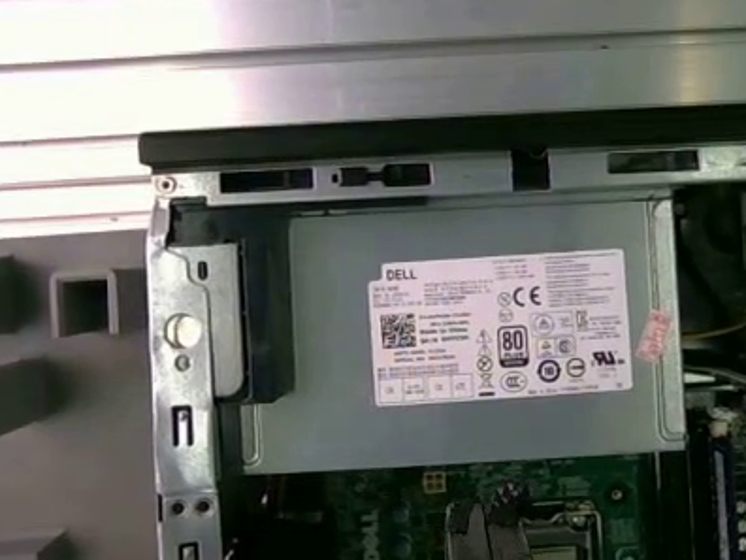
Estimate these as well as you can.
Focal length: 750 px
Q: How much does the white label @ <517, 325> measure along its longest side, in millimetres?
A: 77
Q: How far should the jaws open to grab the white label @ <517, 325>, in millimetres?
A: 42
